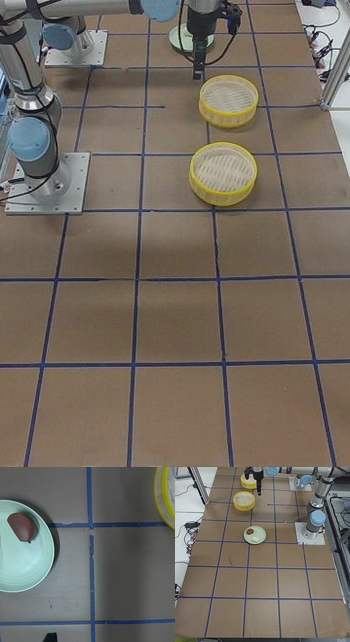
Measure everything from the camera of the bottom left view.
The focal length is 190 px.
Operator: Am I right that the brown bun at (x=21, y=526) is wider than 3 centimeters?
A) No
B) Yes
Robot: B
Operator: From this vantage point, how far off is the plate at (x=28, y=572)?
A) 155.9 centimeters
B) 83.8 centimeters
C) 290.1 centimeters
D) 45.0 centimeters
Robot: D
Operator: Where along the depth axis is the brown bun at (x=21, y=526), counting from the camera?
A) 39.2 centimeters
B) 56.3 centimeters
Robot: A
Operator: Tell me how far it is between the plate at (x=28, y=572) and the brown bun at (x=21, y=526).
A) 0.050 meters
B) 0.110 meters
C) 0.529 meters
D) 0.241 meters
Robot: B
